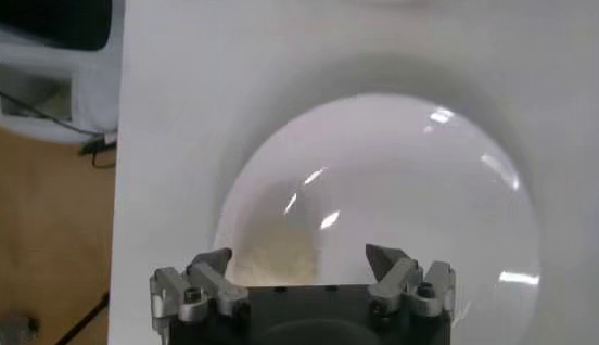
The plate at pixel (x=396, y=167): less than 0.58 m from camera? yep
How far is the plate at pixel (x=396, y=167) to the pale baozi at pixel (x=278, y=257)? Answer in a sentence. My estimate is 0.147 m.
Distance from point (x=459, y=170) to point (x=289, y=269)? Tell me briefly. ~0.194 m
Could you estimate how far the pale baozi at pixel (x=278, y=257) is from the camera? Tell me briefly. 0.342 m from the camera.
